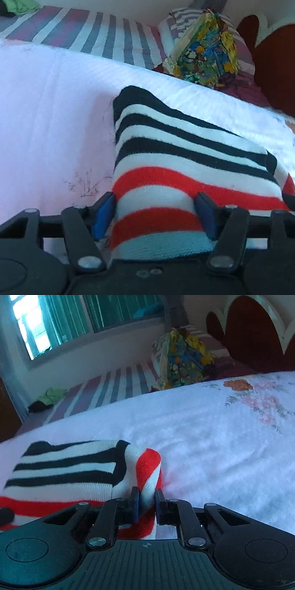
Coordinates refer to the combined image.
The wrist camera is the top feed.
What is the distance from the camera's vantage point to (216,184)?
168mm

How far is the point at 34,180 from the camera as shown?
0.537ft

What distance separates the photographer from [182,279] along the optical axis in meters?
0.053

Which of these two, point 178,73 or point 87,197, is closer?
point 87,197

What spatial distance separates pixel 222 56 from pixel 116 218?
1131 millimetres

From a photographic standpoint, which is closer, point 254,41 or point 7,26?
point 7,26

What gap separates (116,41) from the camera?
109.7cm

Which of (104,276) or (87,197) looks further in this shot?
(87,197)

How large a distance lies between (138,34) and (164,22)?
25.3 centimetres

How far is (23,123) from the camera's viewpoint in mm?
198

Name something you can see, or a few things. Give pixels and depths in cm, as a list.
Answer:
- multicoloured patterned pillow (207, 51): 105.6 cm
- dark red scalloped headboard (292, 66): 104.4 cm
- white floral bedsheet (12, 109): 20.5 cm
- purple-and-white striped cover (102, 33): 112.6 cm

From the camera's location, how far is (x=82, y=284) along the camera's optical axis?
5.1cm

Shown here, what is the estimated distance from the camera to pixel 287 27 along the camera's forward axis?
3.460ft

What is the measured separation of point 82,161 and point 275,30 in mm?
1551

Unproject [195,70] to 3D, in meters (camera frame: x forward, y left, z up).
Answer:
(1.078, -0.242, 0.396)

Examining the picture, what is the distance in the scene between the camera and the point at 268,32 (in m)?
1.227

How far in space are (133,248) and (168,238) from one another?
19 millimetres

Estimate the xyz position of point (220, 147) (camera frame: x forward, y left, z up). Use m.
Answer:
(0.213, -0.072, -0.001)
